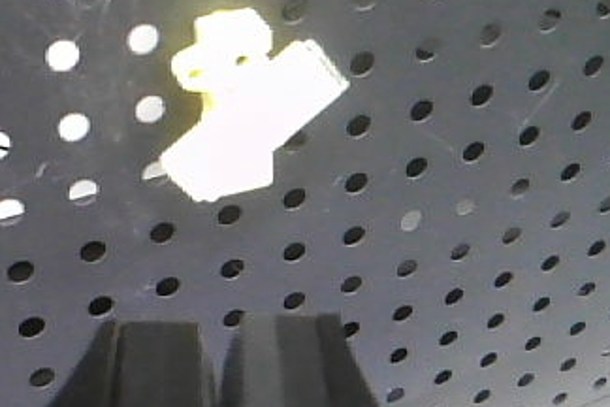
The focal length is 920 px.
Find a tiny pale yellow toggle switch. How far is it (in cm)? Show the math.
Position in the image: (258, 97)
Edges: (175, 57), (283, 143)
Size in the image = √((283 − 175)² + (143 − 57)²) = 138 px
Real size ≈ 2.7 cm
Depth = focal length × real size ÷ size in the image = 920 × 2.7 ÷ 138 = 18.0 cm
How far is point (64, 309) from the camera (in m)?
0.207
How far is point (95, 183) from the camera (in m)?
0.193
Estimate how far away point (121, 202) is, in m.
0.198
